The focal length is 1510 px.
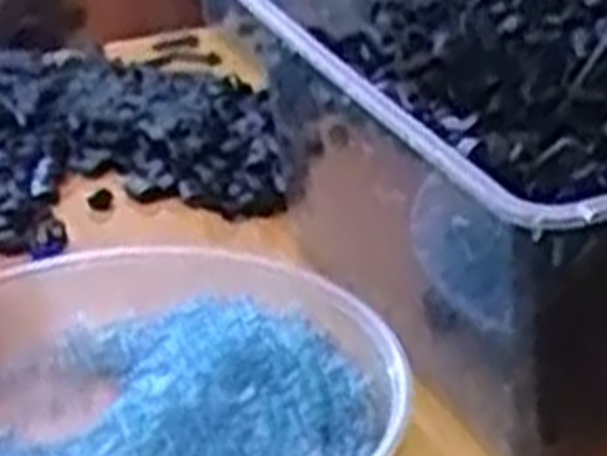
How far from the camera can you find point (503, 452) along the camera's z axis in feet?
2.100

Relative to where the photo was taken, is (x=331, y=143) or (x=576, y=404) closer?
(x=576, y=404)

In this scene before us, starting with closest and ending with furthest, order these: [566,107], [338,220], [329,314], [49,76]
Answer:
[329,314]
[566,107]
[338,220]
[49,76]

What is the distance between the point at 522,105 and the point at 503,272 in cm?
17.2

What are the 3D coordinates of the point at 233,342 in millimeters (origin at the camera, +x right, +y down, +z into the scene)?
(-30, 50, 663)

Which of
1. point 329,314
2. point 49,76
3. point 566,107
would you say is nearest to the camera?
point 329,314

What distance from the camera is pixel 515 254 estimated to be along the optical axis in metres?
0.588

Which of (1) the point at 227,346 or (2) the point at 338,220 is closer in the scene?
(1) the point at 227,346

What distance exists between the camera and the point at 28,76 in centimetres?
102.3

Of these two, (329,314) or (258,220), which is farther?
(258,220)

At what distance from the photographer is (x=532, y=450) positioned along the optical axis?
0.638 metres

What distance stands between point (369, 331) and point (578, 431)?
0.330ft

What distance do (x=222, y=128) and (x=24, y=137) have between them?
0.405 feet

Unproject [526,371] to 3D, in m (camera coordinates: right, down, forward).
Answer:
(0.092, 0.059, 0.618)

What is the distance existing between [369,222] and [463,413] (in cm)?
20.4

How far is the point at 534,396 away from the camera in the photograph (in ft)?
2.053

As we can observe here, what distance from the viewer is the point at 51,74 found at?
103.2 centimetres

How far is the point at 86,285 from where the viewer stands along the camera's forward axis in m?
0.743

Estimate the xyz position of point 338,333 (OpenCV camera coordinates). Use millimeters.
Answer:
(16, 48, 687)

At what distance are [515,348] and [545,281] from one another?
42 mm

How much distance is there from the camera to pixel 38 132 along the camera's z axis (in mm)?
957

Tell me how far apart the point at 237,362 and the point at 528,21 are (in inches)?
10.66

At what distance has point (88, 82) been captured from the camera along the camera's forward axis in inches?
39.95
